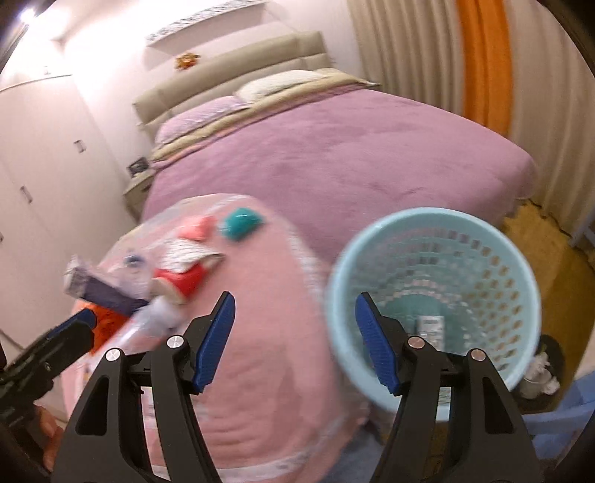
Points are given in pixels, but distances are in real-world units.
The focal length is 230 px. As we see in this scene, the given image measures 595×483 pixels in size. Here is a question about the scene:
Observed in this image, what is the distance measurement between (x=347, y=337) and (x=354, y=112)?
121.3 cm

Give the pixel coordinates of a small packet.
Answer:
(430, 329)

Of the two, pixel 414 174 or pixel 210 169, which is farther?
pixel 210 169

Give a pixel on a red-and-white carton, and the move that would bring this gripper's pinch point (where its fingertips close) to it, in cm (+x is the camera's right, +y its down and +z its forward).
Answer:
(186, 271), offset (-14.0, 0.1, 13.2)

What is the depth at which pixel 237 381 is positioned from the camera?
18.9 centimetres

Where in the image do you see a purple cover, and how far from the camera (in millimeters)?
[335,156], 780 millimeters

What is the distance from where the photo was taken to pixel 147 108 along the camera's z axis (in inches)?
57.76

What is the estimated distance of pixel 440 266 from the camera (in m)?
0.328

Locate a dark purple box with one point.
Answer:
(100, 294)

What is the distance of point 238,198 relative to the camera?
388 mm

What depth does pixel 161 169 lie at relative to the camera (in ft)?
4.348

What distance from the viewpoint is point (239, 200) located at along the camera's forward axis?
1.255 ft

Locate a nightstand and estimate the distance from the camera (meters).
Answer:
(140, 186), 1.744 meters

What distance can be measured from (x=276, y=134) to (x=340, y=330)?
1.117 m

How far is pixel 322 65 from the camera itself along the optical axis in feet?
5.777

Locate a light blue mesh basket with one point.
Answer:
(435, 216)

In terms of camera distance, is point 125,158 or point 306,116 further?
point 125,158

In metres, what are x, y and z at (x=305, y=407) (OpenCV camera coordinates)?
(0.007, 0.142, 0.159)

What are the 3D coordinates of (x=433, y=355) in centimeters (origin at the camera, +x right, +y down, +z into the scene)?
(4.8, 4.0, 6.3)

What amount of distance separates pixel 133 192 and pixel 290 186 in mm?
1880

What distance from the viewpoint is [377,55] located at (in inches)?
64.02

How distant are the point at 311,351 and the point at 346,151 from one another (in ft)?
2.473

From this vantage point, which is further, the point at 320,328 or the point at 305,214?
the point at 305,214
